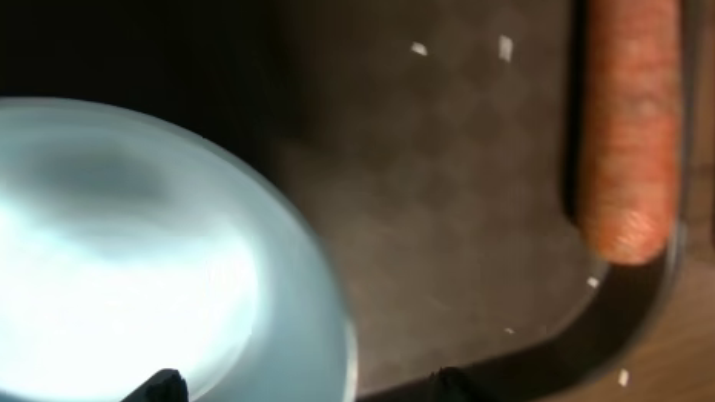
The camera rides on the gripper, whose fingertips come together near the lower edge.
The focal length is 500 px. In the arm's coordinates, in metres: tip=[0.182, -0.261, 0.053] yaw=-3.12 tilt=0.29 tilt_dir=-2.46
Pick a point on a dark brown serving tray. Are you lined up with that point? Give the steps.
Dark brown serving tray: pixel (241, 39)
Where the gripper would land: (262, 294)
Error right in the image: about -0.004 m
Error up in the image: about 0.068 m
Image right, in the arm's axes = (cos(yaw), sin(yaw)) = (cos(-3.12), sin(-3.12)) = (-1.000, -0.022)
Image up, in the arm's axes = (-sin(yaw), cos(yaw)) = (0.022, -1.000)
Move = error right * image right + error up * image up = -0.004 * (-1.000, -0.022) + 0.068 * (0.022, -1.000) = (0.005, -0.068) m
New position = tip + move = (0.182, -0.261) + (0.005, -0.068) = (0.187, -0.329) m
Length of the move = sqrt(0.005^2 + (-0.068)^2) = 0.068 m
Lined up (within 0.02 m)? 0.068 >= 0.02, so no
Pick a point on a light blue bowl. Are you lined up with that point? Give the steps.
Light blue bowl: pixel (13, 210)
Where the gripper would land: (262, 294)
Error right in the image: about -0.061 m
Error up in the image: about 0.026 m
Image right, in the arm's axes = (cos(yaw), sin(yaw)) = (cos(-3.12), sin(-3.12)) = (-1.000, -0.022)
Image up, in the arm's axes = (-sin(yaw), cos(yaw)) = (0.022, -1.000)
Move = error right * image right + error up * image up = -0.061 * (-1.000, -0.022) + 0.026 * (0.022, -1.000) = (0.062, -0.025) m
New position = tip + move = (0.182, -0.261) + (0.062, -0.025) = (0.244, -0.286) m
Length of the move = sqrt(0.062^2 + (-0.025)^2) = 0.067 m
Lined up (within 0.02 m)? 0.067 >= 0.02, so no
